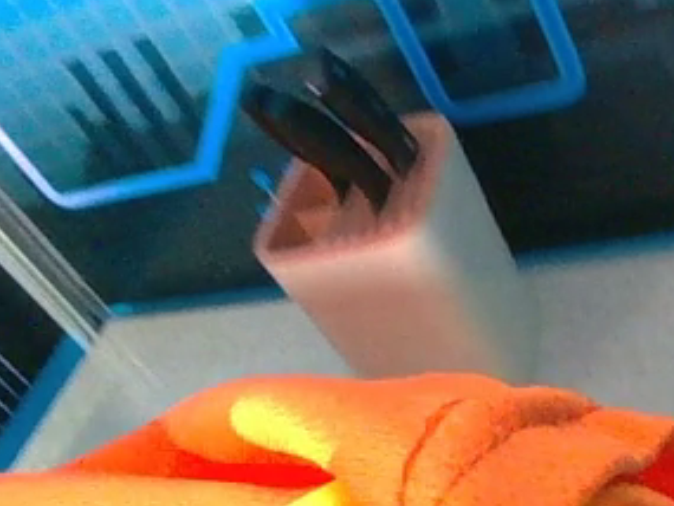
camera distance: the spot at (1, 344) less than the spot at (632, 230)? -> No
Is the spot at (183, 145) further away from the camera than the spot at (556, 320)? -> Yes
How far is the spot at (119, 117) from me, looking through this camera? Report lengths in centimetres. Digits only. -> 89.1
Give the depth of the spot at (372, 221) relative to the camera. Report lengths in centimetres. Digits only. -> 60.2
